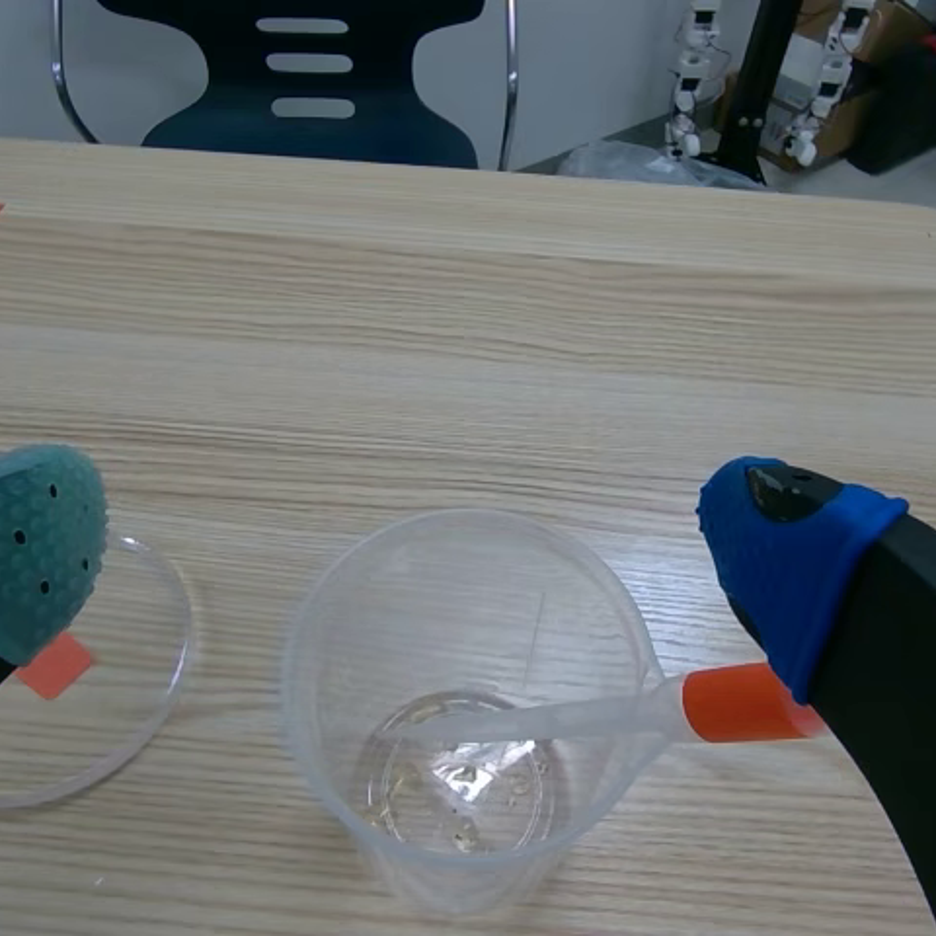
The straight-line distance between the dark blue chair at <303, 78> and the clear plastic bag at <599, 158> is six hundred ninety-nine millimetres.
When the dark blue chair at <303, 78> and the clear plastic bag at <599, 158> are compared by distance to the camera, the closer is the dark blue chair.
